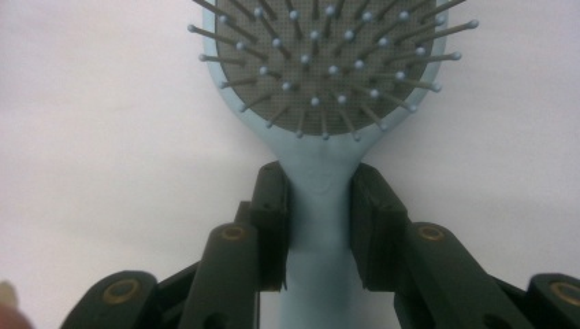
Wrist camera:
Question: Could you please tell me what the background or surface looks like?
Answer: It is a plain, whitish surface.

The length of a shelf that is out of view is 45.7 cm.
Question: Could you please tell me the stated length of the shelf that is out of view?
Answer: The stated length of the shelf is 45.7 cm.

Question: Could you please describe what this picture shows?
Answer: A light blue hairbrush with a grey bristle pad is held by its handle between the dark jaws of a gripper, against a plain whitish background.

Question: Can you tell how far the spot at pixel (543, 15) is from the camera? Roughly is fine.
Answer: 11 centimeters or so.

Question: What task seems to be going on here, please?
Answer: Gripping a hairbrush by its handle.

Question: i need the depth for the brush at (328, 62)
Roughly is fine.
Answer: About 7 centimeters from the camera.

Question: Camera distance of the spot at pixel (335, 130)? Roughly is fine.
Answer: Approximately 8 centimeters.

